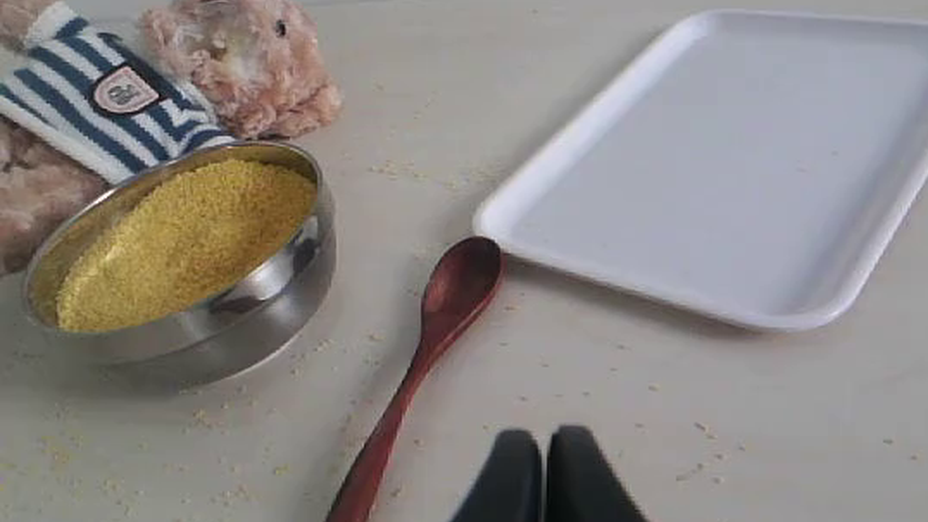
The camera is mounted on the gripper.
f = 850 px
Query: Tell me the sideways offset of the wooden spoon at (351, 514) relative to the end effector.
A: left by 2.8 inches
B: right by 2.8 inches
Result: A
Query: How much higher or lower than the tool line is the wooden spoon, as seen by the wrist camera?
A: up by 4.9 inches
B: down by 4.9 inches
Result: B
Query: Tool tip moves 4.7 inches along its heading. Still short of the metal bowl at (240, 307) afterwards?
A: Yes
B: No
Result: A
Query: how far is the metal bowl off the gripper centerline, left or right?
A: right by 4.9 inches
B: left by 4.9 inches
Result: B
Query: The distance from the gripper fingertips to the nudged bowl spilling millet is what?
A: 24.6 inches
B: 14.0 inches
C: 75.6 inches
D: 43.1 inches
Result: B
